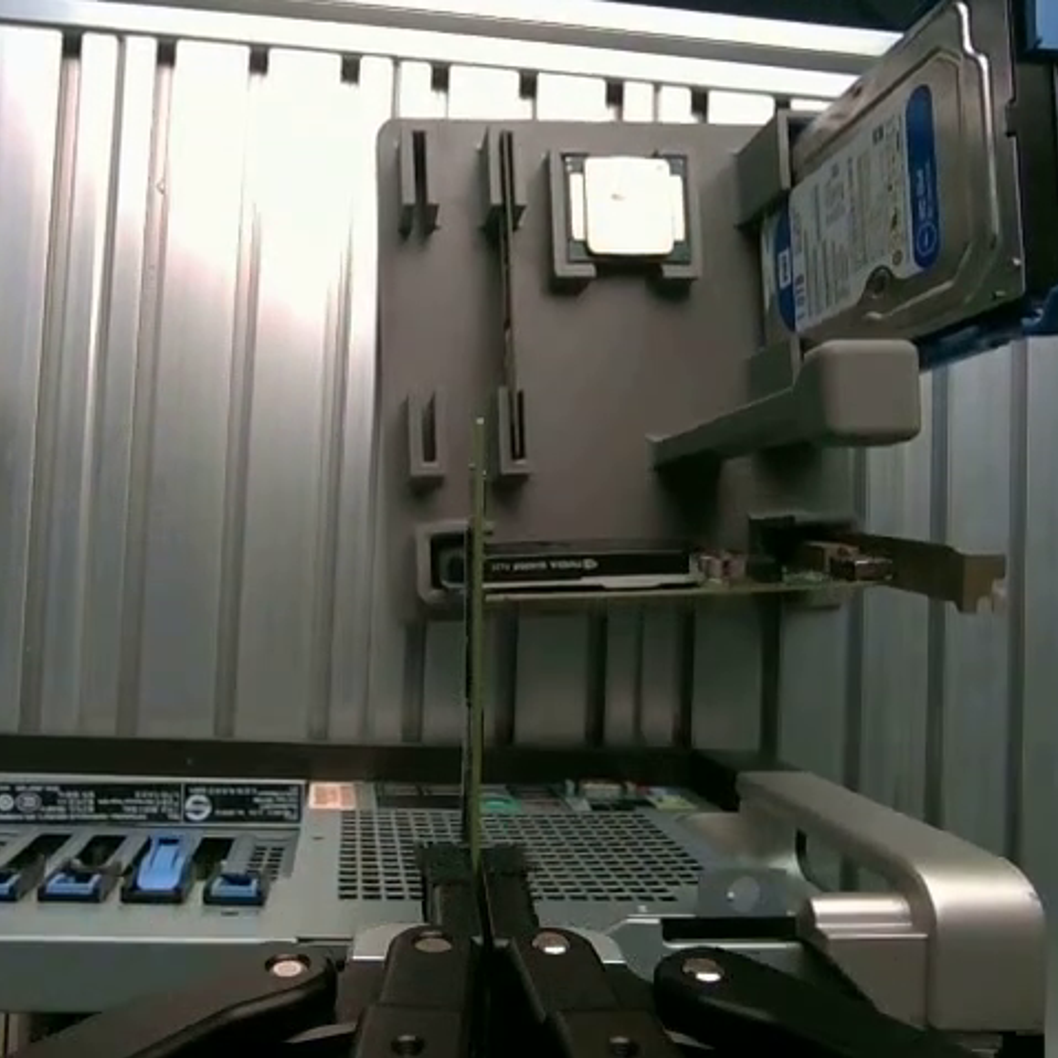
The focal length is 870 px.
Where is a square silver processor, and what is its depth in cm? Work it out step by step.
Location: (632, 204)
Edges: (573, 206), (685, 206)
Span in pixels = 685 - 573 = 112 px
Actual span ≈ 4.9 cm
Distance = focal length * actual span / span in pixels = 870 * 4.9 / 112 = 38.1 cm
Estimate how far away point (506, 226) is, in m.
0.362
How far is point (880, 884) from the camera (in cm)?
23.8
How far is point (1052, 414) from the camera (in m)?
0.406
